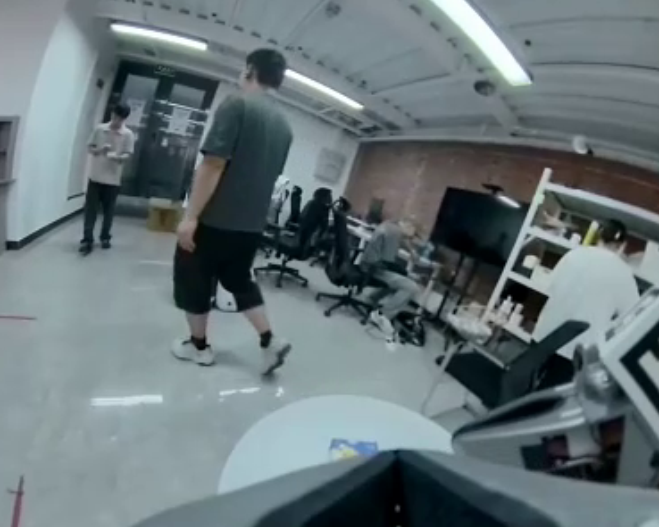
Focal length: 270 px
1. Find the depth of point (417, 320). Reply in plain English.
Its depth is about 2.82 m.
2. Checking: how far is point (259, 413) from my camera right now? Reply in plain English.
1.25 m or so.
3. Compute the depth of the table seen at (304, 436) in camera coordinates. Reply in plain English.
Looks like 0.44 m.
